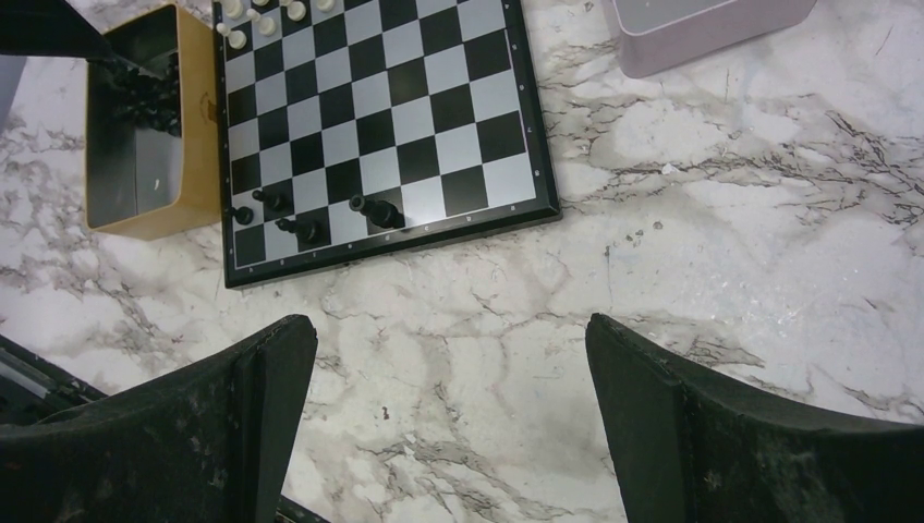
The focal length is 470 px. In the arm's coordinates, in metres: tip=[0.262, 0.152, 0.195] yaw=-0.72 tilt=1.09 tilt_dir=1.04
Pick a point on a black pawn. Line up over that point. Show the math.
Black pawn: pixel (379, 211)
Where the gripper would land: (547, 339)
Gap right in the image ~ -0.114 m
Gap up in the image ~ 0.092 m
Image right, in the arm's axes = (cos(yaw), sin(yaw)) = (cos(-0.72), sin(-0.72)) = (0.752, -0.659)
Image up, in the arm's axes = (-sin(yaw), cos(yaw)) = (0.659, 0.752)
Move = gap right * image right + gap up * image up = -0.114 * (0.752, -0.659) + 0.092 * (0.659, 0.752) = (-0.025, 0.144) m
Goal = tip + move = (0.262, 0.152) + (-0.025, 0.144) = (0.237, 0.296) m
Distance to move = sqrt((-0.025)**2 + 0.144**2) = 0.146 m
Lined up before the move (within 0.02 m)? 0.146 >= 0.02, so no
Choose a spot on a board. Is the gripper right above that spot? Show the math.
Board: pixel (379, 98)
Where the gripper would land: (547, 339)
Gap right in the image ~ -0.118 m
Gap up in the image ~ 0.183 m
Image right, in the arm's axes = (cos(yaw), sin(yaw)) = (cos(-0.72), sin(-0.72)) = (0.752, -0.659)
Image up, in the arm's axes = (-sin(yaw), cos(yaw)) = (0.659, 0.752)
Move = gap right * image right + gap up * image up = -0.118 * (0.752, -0.659) + 0.183 * (0.659, 0.752) = (0.032, 0.215) m
Goal = tip + move = (0.262, 0.152) + (0.032, 0.215) = (0.294, 0.367) m
Distance to move = sqrt(0.032**2 + 0.215**2) = 0.217 m
Lined up (within 0.02 m)? 0.217 >= 0.02, so no
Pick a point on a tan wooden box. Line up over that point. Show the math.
Tan wooden box: pixel (148, 169)
Where the gripper would land: (547, 339)
Gap right in the image ~ -0.381 m
Gap up in the image ~ 0.167 m
Image right, in the arm's axes = (cos(yaw), sin(yaw)) = (cos(-0.72), sin(-0.72)) = (0.752, -0.659)
Image up, in the arm's axes = (-sin(yaw), cos(yaw)) = (0.659, 0.752)
Move = gap right * image right + gap up * image up = -0.381 * (0.752, -0.659) + 0.167 * (0.659, 0.752) = (-0.176, 0.377) m
Goal = tip + move = (0.262, 0.152) + (-0.176, 0.377) = (0.086, 0.529) m
Distance to move = sqrt((-0.176)**2 + 0.377**2) = 0.416 m
Lined up before the move (within 0.02 m)? 0.416 >= 0.02, so no
